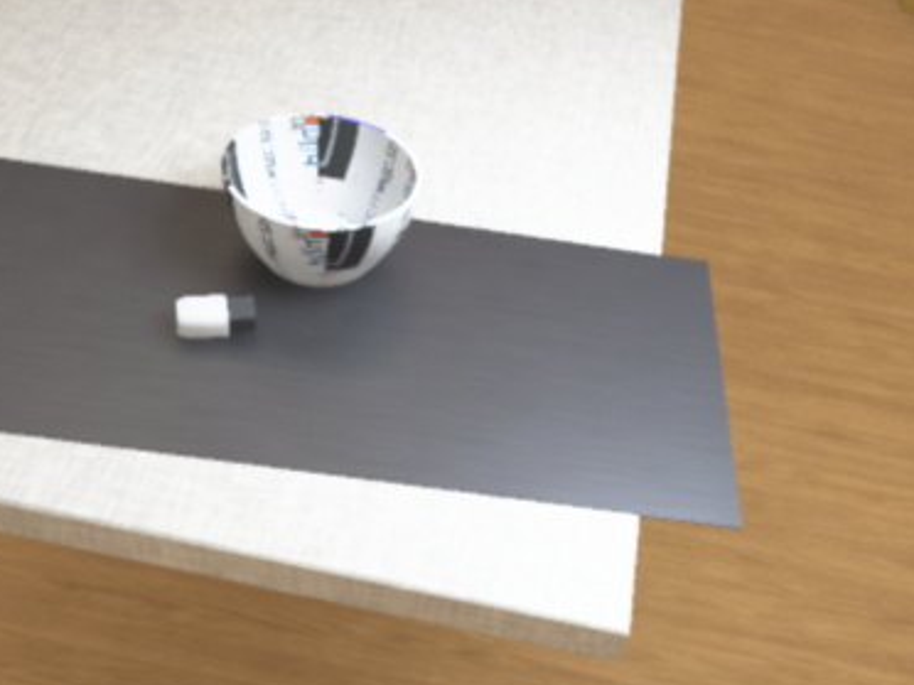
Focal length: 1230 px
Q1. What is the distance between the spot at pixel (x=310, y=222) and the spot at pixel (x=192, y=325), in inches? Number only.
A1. 5.5

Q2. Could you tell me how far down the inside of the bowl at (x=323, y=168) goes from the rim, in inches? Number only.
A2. 2.5

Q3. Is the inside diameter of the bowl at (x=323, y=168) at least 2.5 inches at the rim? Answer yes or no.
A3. yes

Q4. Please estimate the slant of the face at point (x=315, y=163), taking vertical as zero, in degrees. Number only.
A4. 22

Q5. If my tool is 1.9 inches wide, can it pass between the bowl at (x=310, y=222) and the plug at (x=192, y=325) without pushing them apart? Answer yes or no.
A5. no

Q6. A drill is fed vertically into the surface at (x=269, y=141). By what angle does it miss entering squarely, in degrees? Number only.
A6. 80

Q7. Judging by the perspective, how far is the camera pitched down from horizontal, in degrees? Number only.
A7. 42

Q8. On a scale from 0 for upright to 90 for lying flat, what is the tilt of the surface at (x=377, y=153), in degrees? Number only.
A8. 12

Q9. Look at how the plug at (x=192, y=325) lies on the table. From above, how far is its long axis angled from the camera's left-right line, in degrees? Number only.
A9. 12

